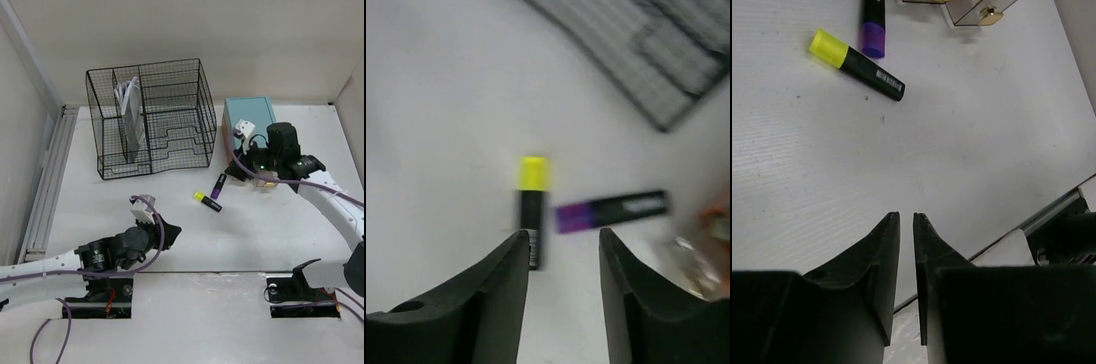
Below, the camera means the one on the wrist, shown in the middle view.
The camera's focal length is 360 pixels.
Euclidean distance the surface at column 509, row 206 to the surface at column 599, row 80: 151 millimetres
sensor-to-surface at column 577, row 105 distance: 355 millimetres
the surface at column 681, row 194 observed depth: 324 millimetres
